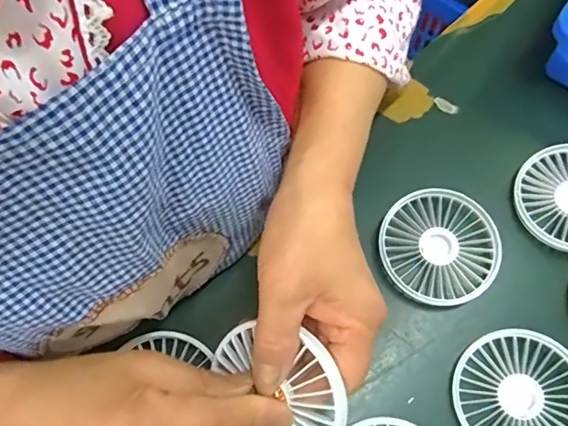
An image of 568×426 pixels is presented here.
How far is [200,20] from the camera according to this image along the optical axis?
20.6cm

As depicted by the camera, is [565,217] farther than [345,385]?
Yes

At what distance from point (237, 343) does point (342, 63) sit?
0.179 meters

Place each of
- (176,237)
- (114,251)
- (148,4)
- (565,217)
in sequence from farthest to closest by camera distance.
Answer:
(565,217), (176,237), (114,251), (148,4)

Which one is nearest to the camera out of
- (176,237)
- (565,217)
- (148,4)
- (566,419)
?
(148,4)

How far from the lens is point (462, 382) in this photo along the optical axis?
1.089 feet

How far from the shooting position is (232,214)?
0.969ft

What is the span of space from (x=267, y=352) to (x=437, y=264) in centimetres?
16.9

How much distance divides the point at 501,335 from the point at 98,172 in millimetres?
286

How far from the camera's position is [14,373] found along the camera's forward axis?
0.252m

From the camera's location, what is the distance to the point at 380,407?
332 mm

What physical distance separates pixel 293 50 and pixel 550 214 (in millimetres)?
253

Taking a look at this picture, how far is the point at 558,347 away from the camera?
1.079 feet

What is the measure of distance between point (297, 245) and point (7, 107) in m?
0.139

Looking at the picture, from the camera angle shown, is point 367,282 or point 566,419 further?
point 566,419

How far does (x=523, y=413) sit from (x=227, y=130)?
266 mm

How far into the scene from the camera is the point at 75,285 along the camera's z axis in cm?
23.7

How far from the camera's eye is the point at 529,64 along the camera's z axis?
0.438m

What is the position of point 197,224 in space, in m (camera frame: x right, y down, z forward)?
(-0.048, 0.007, 0.280)

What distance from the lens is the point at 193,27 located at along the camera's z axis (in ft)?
0.673

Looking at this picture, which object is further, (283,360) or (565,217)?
(565,217)

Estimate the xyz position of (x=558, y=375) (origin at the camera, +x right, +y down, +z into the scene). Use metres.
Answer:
(0.190, 0.112, 0.328)

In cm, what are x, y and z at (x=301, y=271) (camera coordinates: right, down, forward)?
(0.9, 3.0, 24.9)
